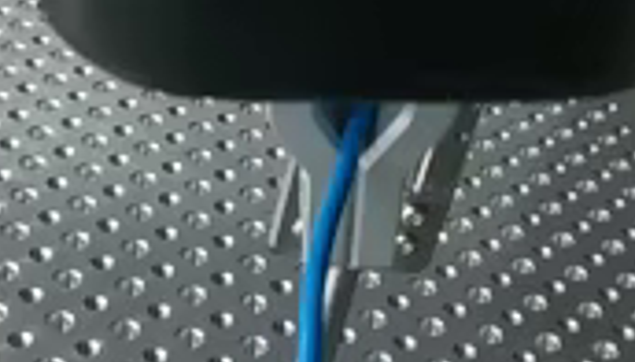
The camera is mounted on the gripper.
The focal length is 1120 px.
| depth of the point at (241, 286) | 368 millimeters |
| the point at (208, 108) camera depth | 454 millimeters |
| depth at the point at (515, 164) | 470 millimeters |
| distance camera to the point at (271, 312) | 361 millimeters |
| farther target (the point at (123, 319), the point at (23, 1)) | the point at (23, 1) |
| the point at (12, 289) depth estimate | 344 millimeters |
